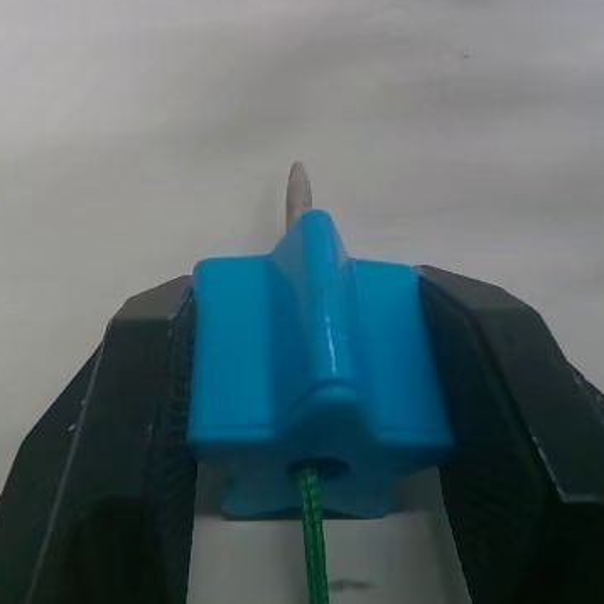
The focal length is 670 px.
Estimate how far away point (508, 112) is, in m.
0.15
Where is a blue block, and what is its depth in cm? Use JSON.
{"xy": [318, 382], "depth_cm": 7.0}
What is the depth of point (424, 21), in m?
0.18
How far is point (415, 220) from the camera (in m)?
0.13
